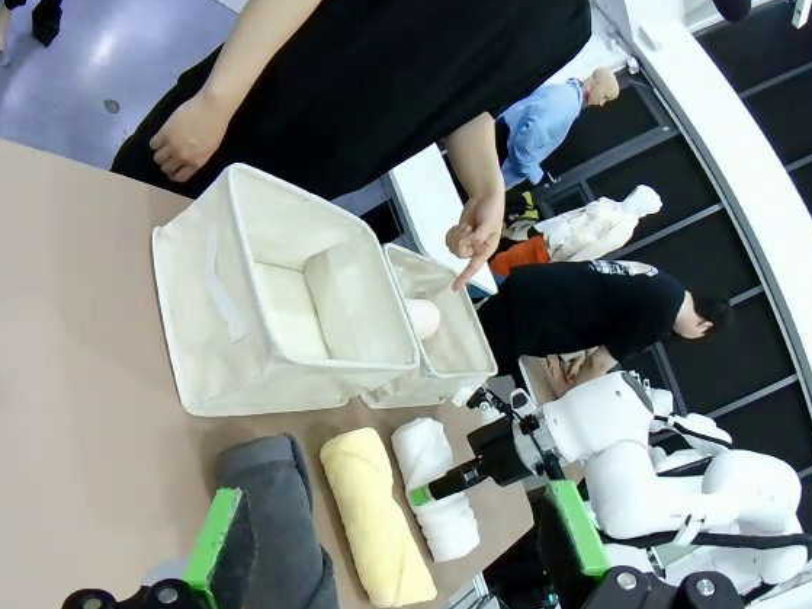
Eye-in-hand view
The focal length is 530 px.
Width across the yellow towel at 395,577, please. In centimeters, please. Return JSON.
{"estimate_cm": 7.0}

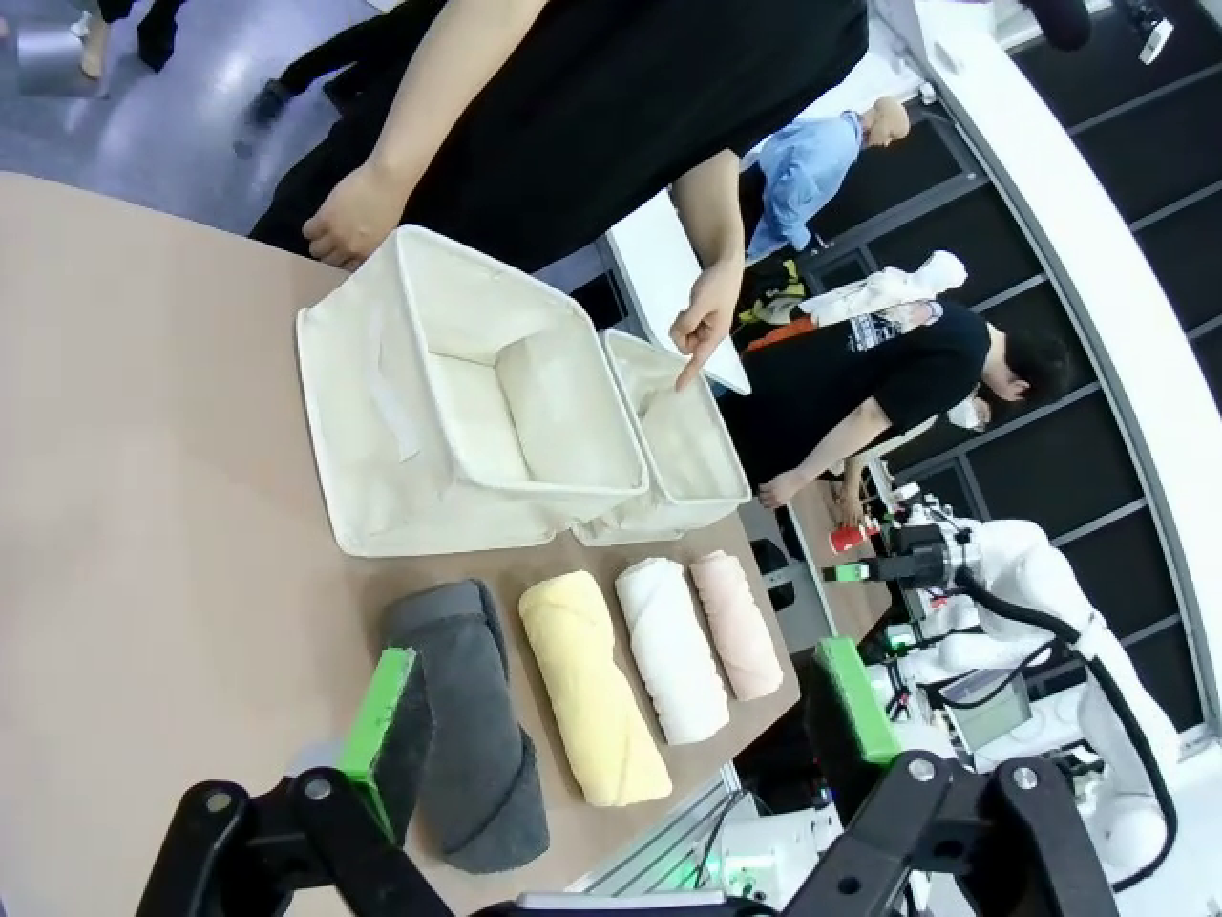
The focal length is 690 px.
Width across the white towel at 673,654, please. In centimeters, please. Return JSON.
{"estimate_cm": 8.1}

